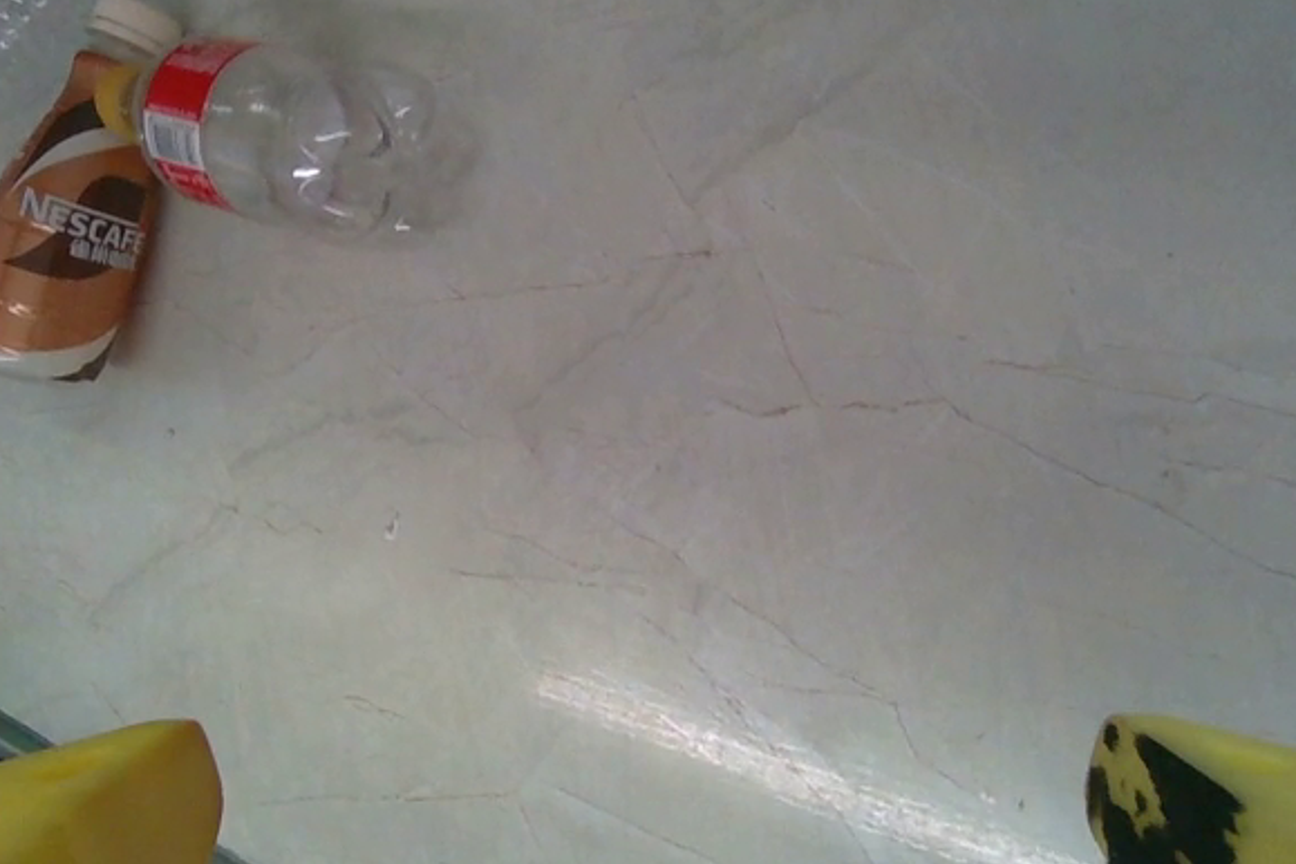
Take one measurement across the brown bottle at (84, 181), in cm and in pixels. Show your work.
Real span ≈ 16.6 cm
Opposite edges: (20, 375), (143, 6)
Span in pixels = √((143 − 20)² + (375 − 6)²) = 389 px
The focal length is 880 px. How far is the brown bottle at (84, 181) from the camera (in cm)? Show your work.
Distance from the camera = focal length × real span ÷ span in pixels = 880 × 16.6 ÷ 389 = 37.6 cm
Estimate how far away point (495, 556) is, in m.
0.311
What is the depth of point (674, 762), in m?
0.280
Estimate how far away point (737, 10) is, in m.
0.265
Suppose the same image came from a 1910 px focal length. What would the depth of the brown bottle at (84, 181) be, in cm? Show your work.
Distance from the camera = focal length × real span ÷ span in pixels = 1910 × 16.6 ÷ 389 = 81.5 cm
